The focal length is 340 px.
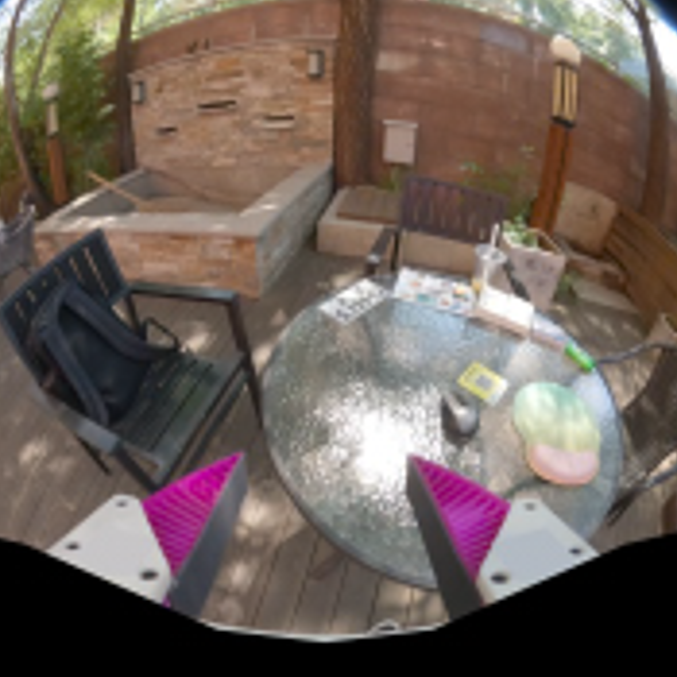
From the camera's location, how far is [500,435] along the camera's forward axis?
0.535m

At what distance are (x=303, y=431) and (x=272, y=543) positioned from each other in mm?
732

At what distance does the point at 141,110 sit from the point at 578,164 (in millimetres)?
5197

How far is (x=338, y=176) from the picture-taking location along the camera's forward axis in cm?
321.1

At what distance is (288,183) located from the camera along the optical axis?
2.571 meters

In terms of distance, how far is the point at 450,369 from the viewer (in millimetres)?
656

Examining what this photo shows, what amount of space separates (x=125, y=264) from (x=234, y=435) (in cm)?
173.2

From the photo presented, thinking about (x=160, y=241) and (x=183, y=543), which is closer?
(x=183, y=543)

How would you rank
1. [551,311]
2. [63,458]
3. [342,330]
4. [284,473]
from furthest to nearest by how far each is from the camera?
1. [551,311]
2. [63,458]
3. [342,330]
4. [284,473]

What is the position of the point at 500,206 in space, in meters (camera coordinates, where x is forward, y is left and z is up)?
(1.320, -0.739, 0.590)

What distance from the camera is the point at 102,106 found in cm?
244.9

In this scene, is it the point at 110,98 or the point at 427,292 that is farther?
the point at 110,98

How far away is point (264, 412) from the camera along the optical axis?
0.562m

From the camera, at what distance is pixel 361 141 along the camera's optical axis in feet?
9.813

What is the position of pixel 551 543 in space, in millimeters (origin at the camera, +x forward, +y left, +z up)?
(67, -61, -58)

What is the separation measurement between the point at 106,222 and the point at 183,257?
2.750ft

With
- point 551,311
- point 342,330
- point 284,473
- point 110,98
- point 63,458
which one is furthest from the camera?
point 110,98

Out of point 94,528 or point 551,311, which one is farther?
point 551,311

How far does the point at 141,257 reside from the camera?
6.814 ft

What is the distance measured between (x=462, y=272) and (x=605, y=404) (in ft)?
6.946

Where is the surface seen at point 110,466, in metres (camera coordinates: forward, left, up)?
(1.107, 0.954, -0.543)

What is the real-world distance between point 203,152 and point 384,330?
3.732m

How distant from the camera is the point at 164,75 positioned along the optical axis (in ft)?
8.572
